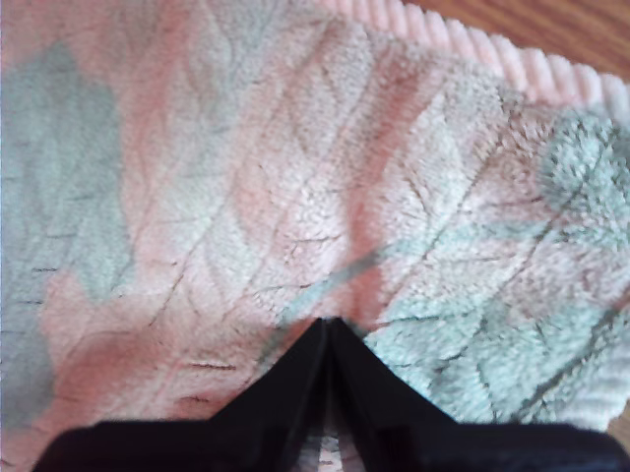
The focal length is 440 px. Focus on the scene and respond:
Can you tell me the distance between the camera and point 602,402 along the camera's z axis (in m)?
0.103

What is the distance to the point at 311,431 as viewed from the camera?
9.7cm

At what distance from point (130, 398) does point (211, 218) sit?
72 mm

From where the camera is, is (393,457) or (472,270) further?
(472,270)

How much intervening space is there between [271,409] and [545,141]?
0.289ft

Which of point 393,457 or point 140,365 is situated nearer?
point 393,457

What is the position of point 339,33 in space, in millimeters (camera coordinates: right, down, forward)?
(5, -60, 130)

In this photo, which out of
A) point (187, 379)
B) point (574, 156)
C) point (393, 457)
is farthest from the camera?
point (187, 379)

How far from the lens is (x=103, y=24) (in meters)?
0.165

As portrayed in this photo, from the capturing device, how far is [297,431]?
79 millimetres

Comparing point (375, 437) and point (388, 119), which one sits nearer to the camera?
point (375, 437)

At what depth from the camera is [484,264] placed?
0.372ft

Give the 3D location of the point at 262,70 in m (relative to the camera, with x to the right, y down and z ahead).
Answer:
(-0.019, -0.053, 0.140)

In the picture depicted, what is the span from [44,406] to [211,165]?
0.393 feet

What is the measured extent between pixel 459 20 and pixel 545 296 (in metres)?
0.074

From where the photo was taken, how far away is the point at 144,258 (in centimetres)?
15.7

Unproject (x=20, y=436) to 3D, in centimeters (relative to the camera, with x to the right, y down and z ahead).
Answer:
(-12.1, 8.0, 17.9)

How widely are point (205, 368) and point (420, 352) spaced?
0.072 meters

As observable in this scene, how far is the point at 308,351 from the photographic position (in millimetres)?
106

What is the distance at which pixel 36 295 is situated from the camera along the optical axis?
0.177 m

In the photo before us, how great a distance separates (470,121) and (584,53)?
2.9 cm

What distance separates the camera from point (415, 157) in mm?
120

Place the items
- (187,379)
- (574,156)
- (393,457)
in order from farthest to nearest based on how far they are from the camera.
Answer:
(187,379)
(574,156)
(393,457)
